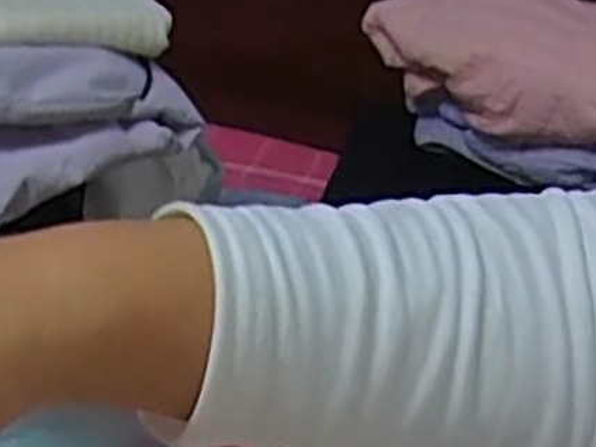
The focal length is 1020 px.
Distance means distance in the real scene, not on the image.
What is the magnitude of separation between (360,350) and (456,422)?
1.77 inches

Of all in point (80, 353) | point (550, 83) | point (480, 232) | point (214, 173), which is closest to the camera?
point (80, 353)

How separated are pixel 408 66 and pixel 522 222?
2.928 feet

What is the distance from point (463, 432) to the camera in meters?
0.304

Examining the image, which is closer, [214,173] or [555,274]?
[555,274]

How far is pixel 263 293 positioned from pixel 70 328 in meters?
0.050

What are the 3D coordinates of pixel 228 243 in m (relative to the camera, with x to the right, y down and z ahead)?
(-0.018, 0.005, 0.263)

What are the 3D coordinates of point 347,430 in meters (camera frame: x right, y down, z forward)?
(0.015, 0.060, 0.295)

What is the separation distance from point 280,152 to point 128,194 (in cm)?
65.7

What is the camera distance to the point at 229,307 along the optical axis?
25.8 centimetres

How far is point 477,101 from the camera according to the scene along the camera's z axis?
1155 mm

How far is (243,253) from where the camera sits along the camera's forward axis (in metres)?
0.263

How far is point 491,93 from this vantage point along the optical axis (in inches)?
45.80

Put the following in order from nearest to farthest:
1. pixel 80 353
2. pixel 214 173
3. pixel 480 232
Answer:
pixel 80 353 → pixel 480 232 → pixel 214 173

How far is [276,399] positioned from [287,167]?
1.319 m

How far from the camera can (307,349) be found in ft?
0.878

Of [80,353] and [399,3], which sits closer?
[80,353]

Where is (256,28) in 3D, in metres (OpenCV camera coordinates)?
(-0.066, -0.314, 1.664)

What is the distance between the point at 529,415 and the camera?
304 mm

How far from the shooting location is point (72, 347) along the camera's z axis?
240 mm

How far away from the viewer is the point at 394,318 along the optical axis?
280mm

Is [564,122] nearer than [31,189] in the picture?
No

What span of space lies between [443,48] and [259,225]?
93.7cm
